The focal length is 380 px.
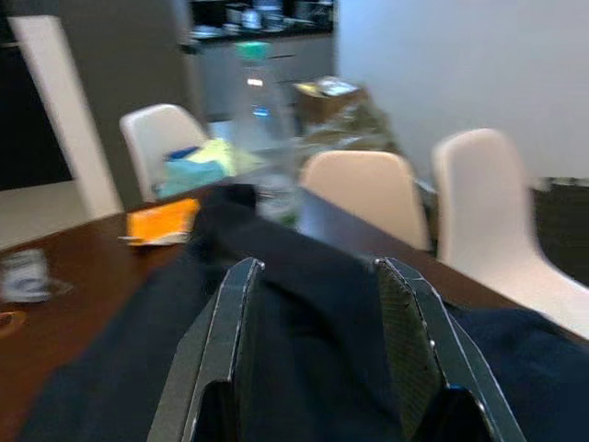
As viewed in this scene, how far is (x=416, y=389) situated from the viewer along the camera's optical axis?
77 mm

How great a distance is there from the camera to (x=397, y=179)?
787 millimetres

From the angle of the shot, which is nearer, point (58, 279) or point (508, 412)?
point (508, 412)

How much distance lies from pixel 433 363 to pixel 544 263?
948 millimetres

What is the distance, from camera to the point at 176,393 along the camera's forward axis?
6.5cm

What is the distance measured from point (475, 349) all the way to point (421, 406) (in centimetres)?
1.6

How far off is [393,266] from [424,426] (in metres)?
0.039

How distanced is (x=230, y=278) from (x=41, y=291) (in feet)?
1.788

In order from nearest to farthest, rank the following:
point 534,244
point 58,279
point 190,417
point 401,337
point 190,417 → point 401,337 → point 58,279 → point 534,244

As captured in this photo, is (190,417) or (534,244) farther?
(534,244)

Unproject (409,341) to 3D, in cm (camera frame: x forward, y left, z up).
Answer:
(8.3, -2.4, -2.7)

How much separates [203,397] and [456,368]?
0.045m

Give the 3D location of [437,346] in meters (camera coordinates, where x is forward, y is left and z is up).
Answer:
(0.073, -0.027, -0.024)

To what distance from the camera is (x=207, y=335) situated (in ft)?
0.248

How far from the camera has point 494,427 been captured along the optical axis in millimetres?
64

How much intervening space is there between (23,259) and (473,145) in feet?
2.742

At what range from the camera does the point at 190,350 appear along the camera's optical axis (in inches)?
2.88

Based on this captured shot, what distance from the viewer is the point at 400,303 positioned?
90mm

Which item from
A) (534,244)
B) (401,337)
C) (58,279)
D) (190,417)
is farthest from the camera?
(534,244)

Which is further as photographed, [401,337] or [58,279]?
[58,279]

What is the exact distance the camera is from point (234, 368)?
69mm

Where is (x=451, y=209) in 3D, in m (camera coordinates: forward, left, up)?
(0.722, -0.293, 0.022)

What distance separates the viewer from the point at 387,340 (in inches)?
3.90
